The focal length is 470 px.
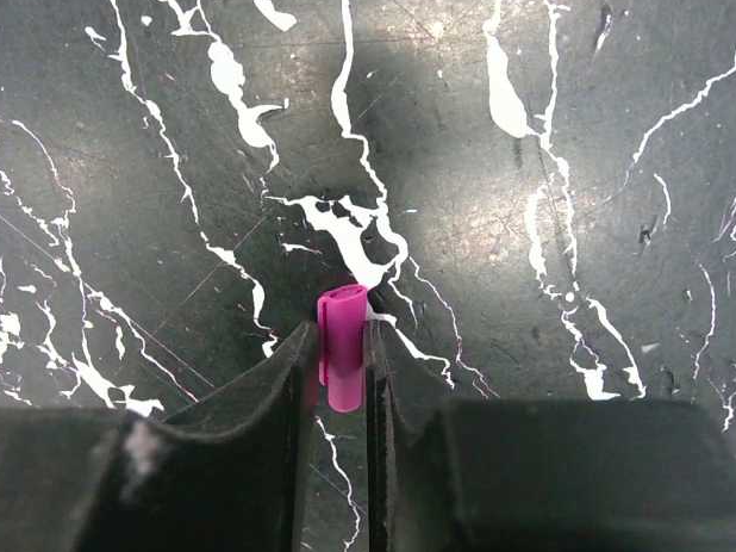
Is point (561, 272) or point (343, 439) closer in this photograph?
point (561, 272)

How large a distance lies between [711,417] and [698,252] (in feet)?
0.211

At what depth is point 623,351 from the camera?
15.4 cm

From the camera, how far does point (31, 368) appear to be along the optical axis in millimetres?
158

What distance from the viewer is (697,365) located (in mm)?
155

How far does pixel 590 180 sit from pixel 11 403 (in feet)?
0.673

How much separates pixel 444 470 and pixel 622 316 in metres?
0.136

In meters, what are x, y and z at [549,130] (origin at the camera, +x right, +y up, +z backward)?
(0.050, 0.040, -0.129)

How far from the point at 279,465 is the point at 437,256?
0.091 m

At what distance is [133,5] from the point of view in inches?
4.67

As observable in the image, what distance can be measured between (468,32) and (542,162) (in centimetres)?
4.0

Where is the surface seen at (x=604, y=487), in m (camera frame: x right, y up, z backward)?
(0.016, -0.014, -0.031)

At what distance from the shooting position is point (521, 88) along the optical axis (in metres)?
0.125

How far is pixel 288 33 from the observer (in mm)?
121

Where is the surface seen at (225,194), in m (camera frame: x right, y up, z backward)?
(-0.041, 0.024, -0.136)

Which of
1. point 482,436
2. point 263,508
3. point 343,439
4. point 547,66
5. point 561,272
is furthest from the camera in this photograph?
point 343,439

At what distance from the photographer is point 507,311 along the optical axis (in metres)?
0.149

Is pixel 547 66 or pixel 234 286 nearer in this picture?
pixel 547 66

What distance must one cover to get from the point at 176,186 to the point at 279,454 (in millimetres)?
98

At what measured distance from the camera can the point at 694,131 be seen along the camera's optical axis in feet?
0.421

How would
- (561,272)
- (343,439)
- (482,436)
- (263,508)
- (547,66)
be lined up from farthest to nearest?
(343,439), (561,272), (547,66), (263,508), (482,436)

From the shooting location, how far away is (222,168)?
133 mm

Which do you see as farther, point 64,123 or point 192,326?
point 192,326
